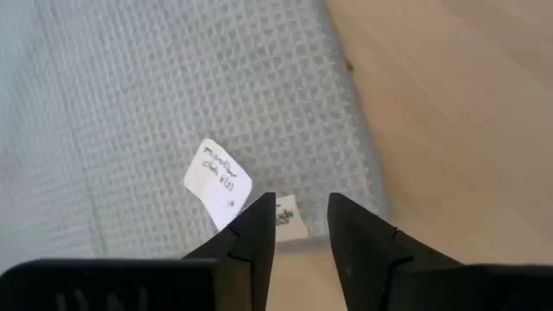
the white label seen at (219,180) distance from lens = 16.5 cm.
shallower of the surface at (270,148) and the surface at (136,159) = The surface at (270,148).
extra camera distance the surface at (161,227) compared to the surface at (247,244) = 11.4 cm.
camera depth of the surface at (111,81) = 18.5 cm.
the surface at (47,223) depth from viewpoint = 20.9 cm.
